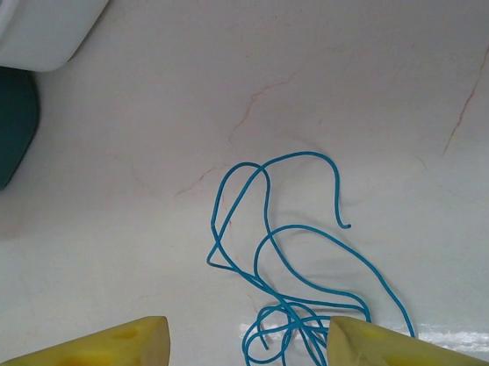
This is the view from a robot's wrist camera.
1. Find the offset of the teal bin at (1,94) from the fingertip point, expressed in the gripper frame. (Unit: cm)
18.6 left, 3.5 up, 19.8 forward
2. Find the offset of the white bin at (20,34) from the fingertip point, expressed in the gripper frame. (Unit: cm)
13.9 left, 7.5 up, 16.4 forward
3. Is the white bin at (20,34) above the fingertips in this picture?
yes
